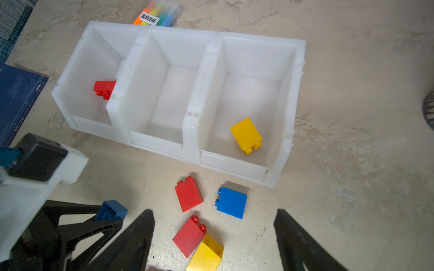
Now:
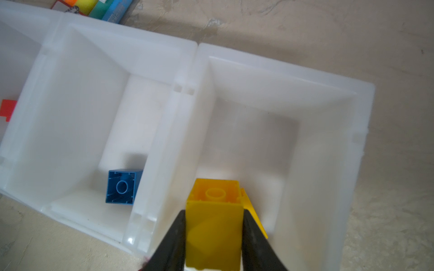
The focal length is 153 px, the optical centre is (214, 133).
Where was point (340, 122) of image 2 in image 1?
[292, 62]
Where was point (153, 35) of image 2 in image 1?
[194, 31]
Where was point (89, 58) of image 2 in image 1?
[154, 49]
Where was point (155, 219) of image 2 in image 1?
[200, 113]
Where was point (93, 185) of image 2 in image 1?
[147, 132]
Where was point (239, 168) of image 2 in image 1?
[243, 113]
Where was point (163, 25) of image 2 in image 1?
hidden
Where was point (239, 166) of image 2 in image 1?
[243, 112]
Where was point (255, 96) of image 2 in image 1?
[249, 64]
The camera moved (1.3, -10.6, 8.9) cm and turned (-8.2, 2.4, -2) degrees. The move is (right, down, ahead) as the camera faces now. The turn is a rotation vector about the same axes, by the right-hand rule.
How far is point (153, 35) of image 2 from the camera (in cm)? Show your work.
Match in image 1: (194, 31)
Lens distortion: small, but non-square pixels can throw off triangulation
Depth by eye ≈ 11.7 cm
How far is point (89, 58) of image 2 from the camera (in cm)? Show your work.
Match in image 1: (154, 49)
Lens distortion: small, but non-square pixels can throw off triangulation
Depth by eye ≈ 14.7 cm
